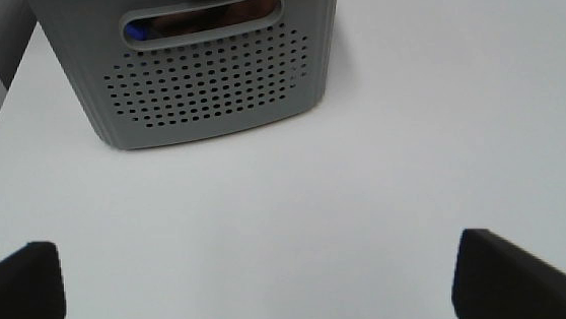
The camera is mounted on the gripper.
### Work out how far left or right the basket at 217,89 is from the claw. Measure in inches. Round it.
Left by 1 in.

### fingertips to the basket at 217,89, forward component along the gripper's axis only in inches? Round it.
Approx. 12 in.

